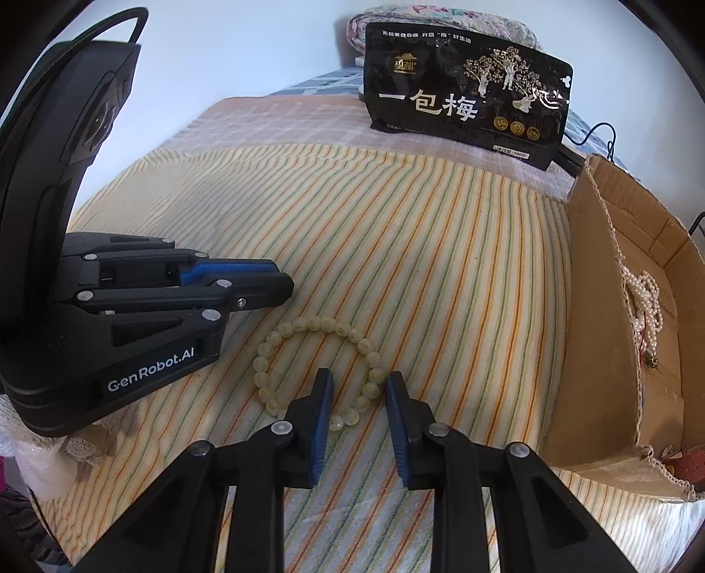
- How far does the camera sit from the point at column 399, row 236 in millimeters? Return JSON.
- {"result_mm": 168}
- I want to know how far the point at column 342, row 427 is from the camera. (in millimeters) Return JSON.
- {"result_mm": 109}
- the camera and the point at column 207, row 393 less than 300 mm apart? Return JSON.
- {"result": true}
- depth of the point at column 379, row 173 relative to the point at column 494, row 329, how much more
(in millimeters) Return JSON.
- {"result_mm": 79}
